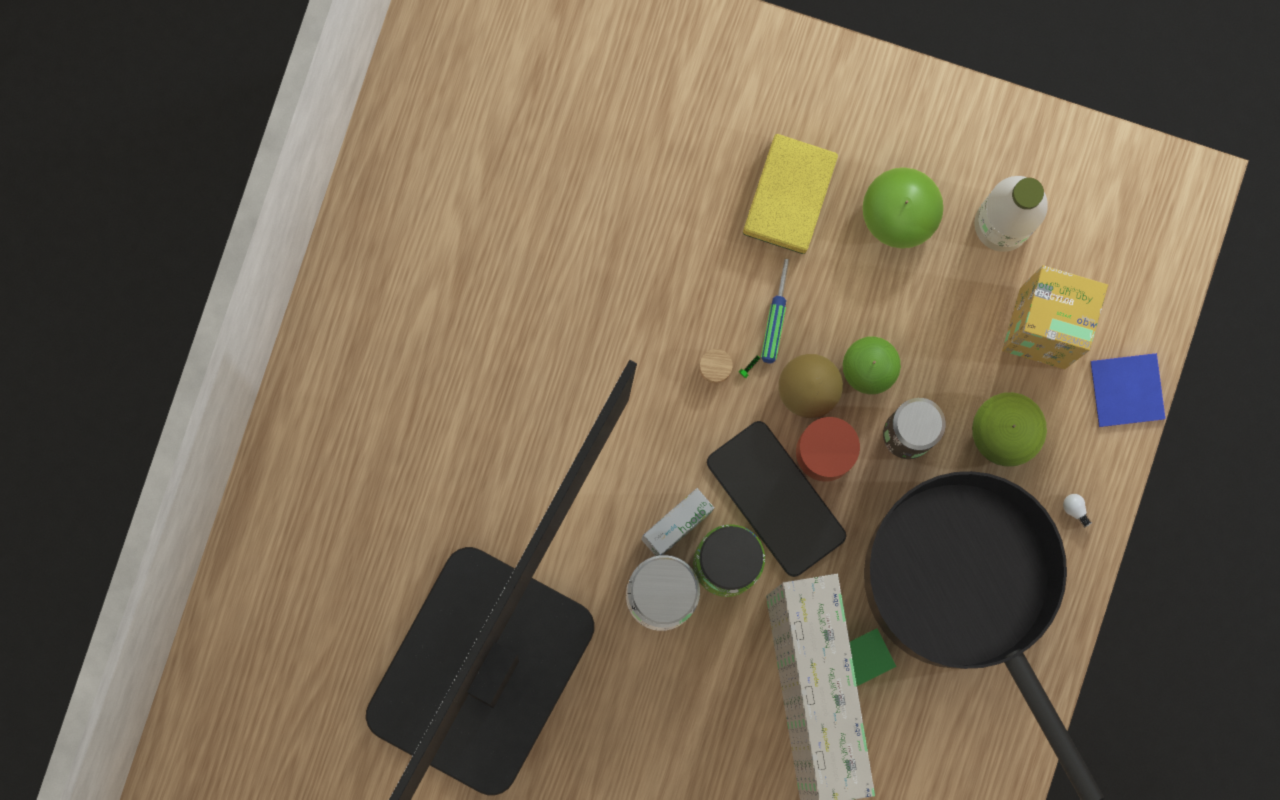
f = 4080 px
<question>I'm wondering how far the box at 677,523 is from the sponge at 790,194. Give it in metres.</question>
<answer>0.37 meters</answer>
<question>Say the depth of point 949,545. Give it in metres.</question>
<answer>4.24 meters</answer>
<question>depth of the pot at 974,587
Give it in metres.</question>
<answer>4.24 meters</answer>
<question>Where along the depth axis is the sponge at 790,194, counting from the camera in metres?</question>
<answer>4.24 meters</answer>
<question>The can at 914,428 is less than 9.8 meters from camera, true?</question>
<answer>yes</answer>
